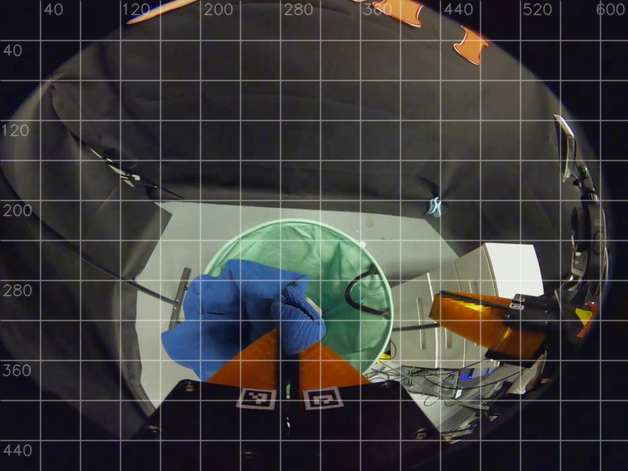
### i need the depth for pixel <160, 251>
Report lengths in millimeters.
782 millimetres

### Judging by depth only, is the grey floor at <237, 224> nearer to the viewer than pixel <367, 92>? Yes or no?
no

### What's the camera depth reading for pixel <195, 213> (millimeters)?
915 millimetres

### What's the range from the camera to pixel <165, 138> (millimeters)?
518 millimetres

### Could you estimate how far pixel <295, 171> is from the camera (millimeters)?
803 millimetres

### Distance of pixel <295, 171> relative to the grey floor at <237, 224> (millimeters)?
385 millimetres

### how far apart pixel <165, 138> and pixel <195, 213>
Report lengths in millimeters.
481 millimetres

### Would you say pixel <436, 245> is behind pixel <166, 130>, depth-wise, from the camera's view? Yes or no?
yes

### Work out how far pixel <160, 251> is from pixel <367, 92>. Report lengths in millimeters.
1065 millimetres

